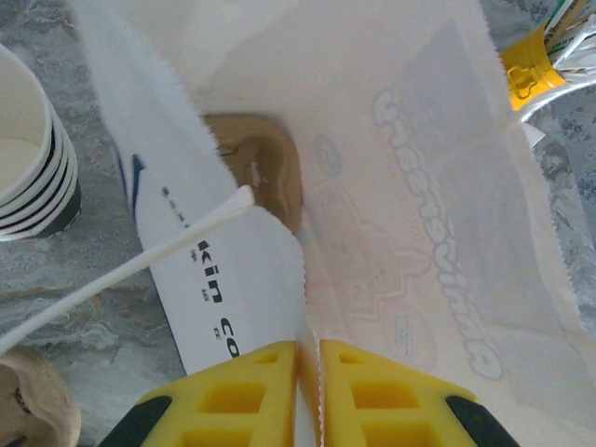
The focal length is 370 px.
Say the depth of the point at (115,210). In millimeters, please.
336
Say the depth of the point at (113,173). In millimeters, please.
340
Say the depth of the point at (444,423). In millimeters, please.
55
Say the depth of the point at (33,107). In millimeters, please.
197
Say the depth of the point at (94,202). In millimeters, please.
330
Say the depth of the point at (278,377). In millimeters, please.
70
